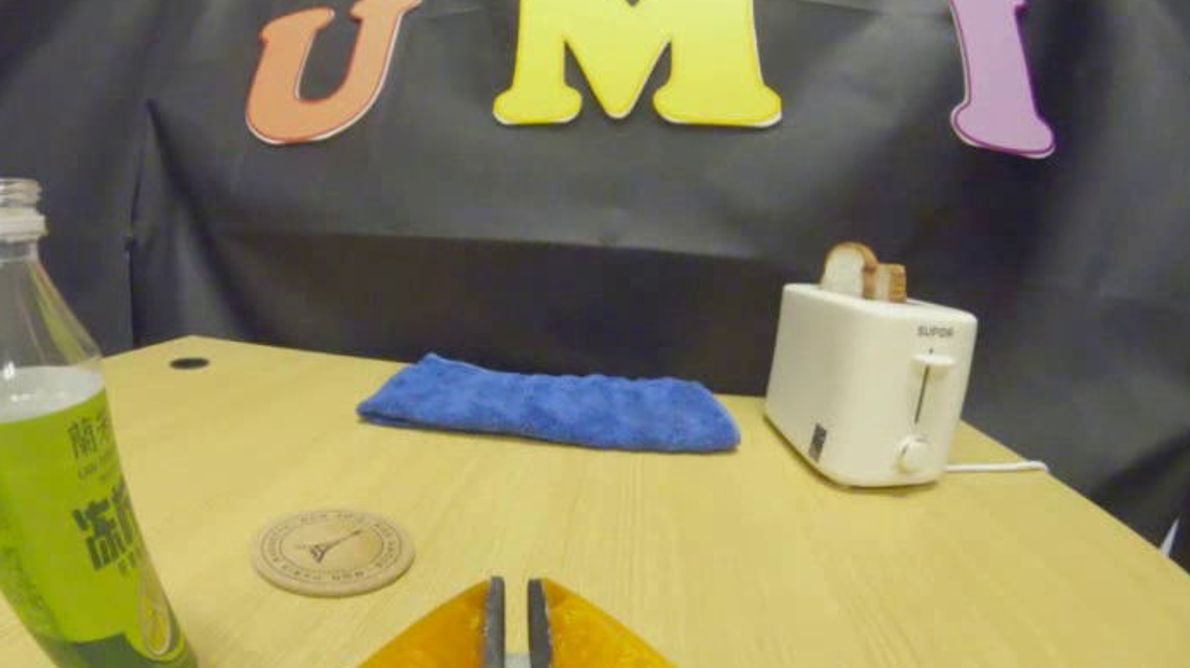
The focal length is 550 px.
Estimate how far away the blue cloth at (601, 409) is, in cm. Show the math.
Real size ~ 35.2 cm
Edges: (381, 388), (735, 423)
Size in pixels = sqrt((735 - 381)**2 + (423 - 388)**2) = 356 px
Distance = focal length * real size / size in pixels = 550 * 35.2 / 356 = 54.4 cm
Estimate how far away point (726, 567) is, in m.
0.279
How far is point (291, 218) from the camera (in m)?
0.757
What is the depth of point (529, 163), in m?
0.658
